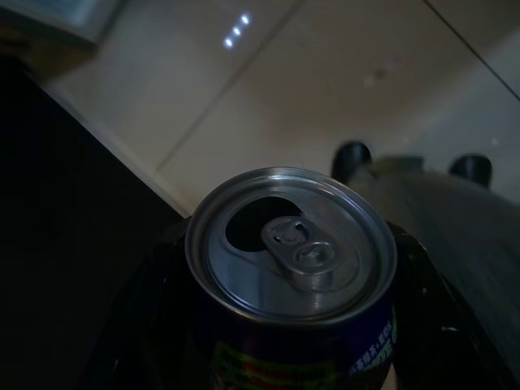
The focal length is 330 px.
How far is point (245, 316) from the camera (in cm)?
6.4
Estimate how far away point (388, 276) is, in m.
0.073
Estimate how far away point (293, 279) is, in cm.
7.1
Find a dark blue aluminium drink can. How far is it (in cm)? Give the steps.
Position in the image: (291, 256)
Opposite edges: (195, 279), (392, 279)
Size in pixels = 392 - 195 = 197 px
Actual size ≈ 4.3 cm
Depth = focal length × actual size / size in pixels = 330 × 4.3 / 197 = 7.2 cm
